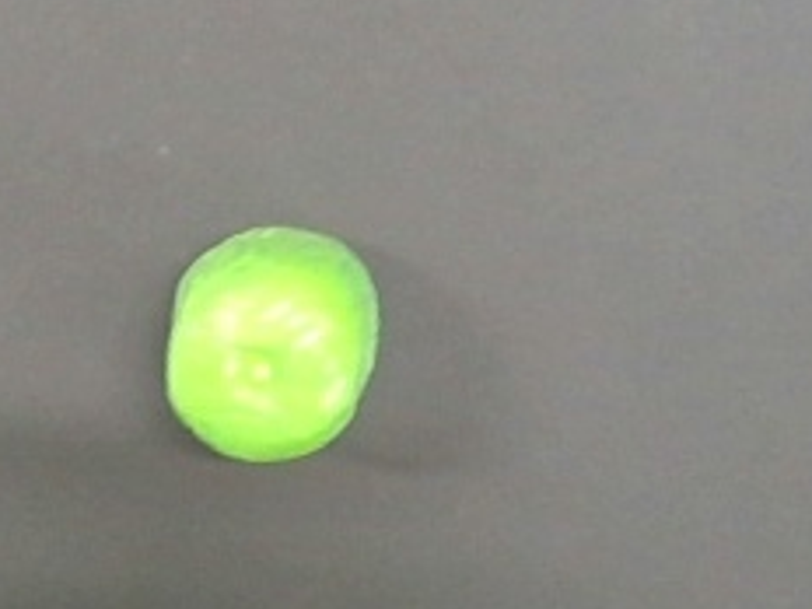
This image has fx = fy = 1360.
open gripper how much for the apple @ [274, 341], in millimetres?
Somewhere near 67 mm.
